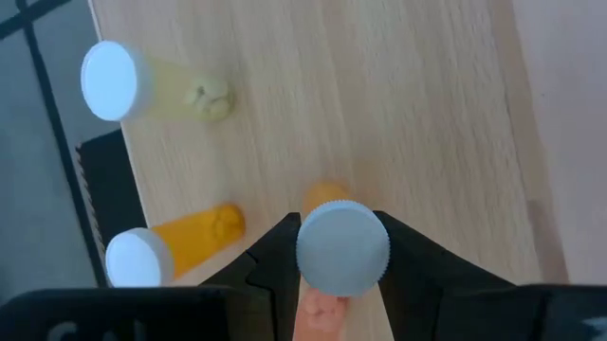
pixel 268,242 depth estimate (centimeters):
8.1
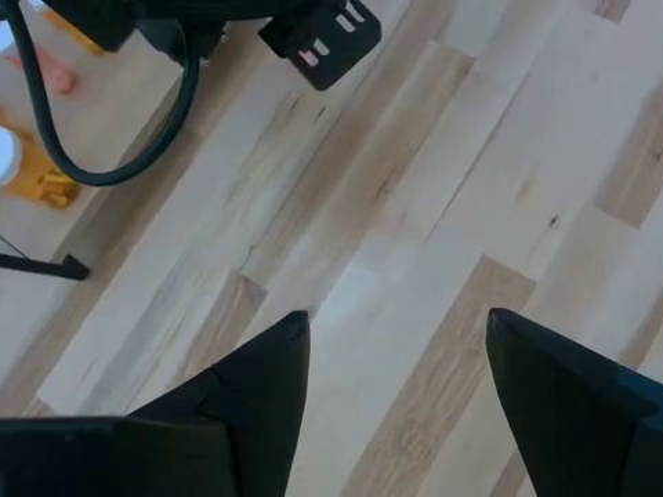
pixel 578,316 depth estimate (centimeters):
32.2
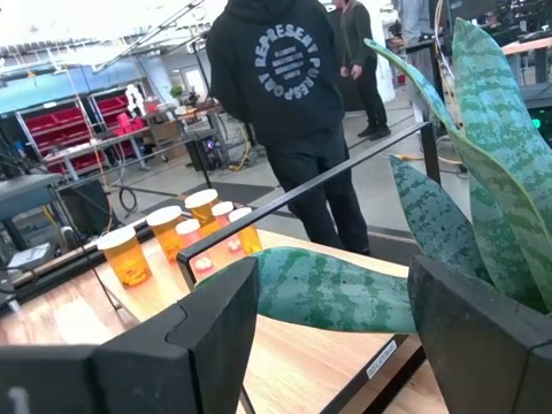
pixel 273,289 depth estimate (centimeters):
12.1
